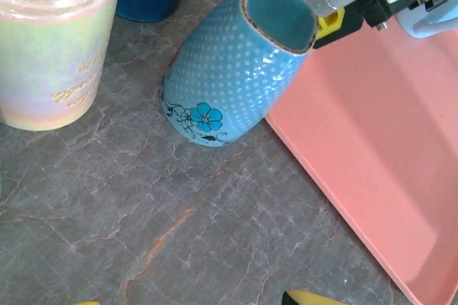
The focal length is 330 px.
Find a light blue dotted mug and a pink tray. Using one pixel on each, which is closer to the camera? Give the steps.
Light blue dotted mug: at (236, 64), depth: about 19.1 cm
Pink tray: at (367, 116), depth: about 34.3 cm
Depths: 19.1 < 34.3
Closer: light blue dotted mug
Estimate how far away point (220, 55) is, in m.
0.194
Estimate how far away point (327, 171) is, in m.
0.303
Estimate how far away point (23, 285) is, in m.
0.197
